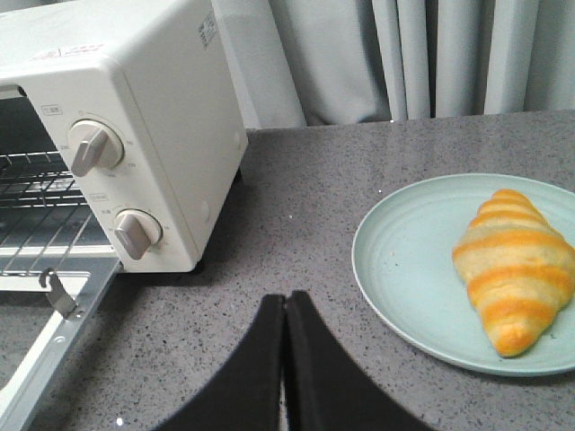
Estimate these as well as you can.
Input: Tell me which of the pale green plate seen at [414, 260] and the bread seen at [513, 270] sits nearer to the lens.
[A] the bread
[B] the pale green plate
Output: [A] the bread
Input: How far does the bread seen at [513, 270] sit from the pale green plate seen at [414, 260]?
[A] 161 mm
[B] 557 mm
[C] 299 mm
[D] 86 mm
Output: [D] 86 mm
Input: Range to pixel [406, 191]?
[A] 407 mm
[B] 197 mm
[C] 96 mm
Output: [A] 407 mm
